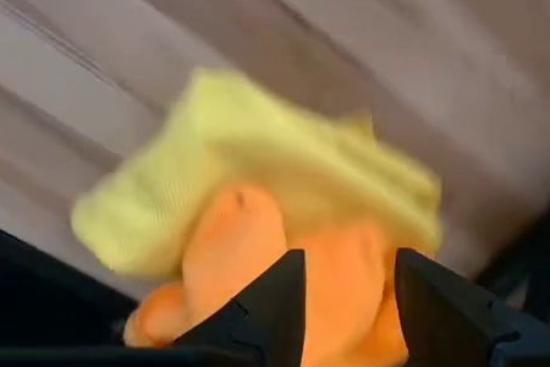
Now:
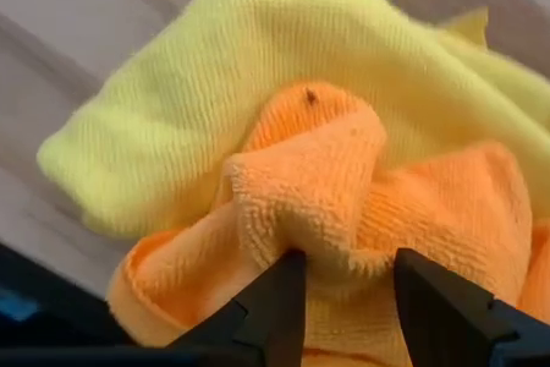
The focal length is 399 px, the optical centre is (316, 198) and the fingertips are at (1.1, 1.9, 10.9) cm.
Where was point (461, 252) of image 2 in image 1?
[335, 307]
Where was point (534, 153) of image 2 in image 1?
[398, 220]
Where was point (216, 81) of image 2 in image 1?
[181, 186]
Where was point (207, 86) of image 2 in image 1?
[175, 189]
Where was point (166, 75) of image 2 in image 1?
[151, 180]
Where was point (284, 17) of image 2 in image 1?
[225, 143]
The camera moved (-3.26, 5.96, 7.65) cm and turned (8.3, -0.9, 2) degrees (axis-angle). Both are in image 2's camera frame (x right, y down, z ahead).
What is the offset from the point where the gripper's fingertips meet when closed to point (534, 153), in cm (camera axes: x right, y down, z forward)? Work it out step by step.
Same point in image 1: (398, 220)
Lens distortion: small
Corrected for the turn = (398, 220) rotated by (-8.3, 0.9, -2) degrees = (408, 276)
Disparity in x = 408 - 534 = -126 px
Pixels from centre = 408 - 316 = 92 px
Depth = (focal length * move right - pixels from centre * move ahead) / disparity = (399 * (-3.26) - 92 * 7.65) / (-126) = (-1300.74 - 703.8) / (-126) = -2004.54 / (-126) = 15.9 cm
Right of the camera = (x - centre x) * depth / focal length = (534 - 316) * 15.9 / 399 = 8.7 cm
Down from the camera = (y - centre y) * depth / focal length = (153 - 198) * 15.9 / 399 = -1.8 cm
Offset = (right, down, depth) - fingertips = (8.7, -1.8, 15.9) - (1.1, 1.9, 10.9) = (7.6, -3.7, 5.0) cm
Would the fingertips close on that exact spot? no
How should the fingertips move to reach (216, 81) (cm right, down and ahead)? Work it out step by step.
Same point in image 1: (181, 186)
Lens distortion: small
Corrected for the turn = (181, 186) rotated by (-8.3, 0.9, -2) degrees = (188, 249)
Disparity in y = 249 - 81 = 168 px
Pixels from centre = 249 - 198 = 51 px
Depth = (focal length * move down - pixels from centre * move ahead) / disparity = (399 * 5.96 - 51 * 7.65) / 168 = (2378.04 - 390.15) / 168 = 1987.89 / 168 = 11.8 cm
Right of the camera = (x - centre x) * depth / focal length = (216 - 316) * 11.8 / 399 = -3.0 cm
Down from the camera = (y - centre y) * depth / focal length = (81 - 198) * 11.8 / 399 = -3.5 cm
Offset = (right, down, depth) - fingertips = (-3.0, -3.5, 11.8) - (1.1, 1.9, 10.9) = (-4.1, -5.4, 0.9) cm
Would the fingertips close on that exact spot? no
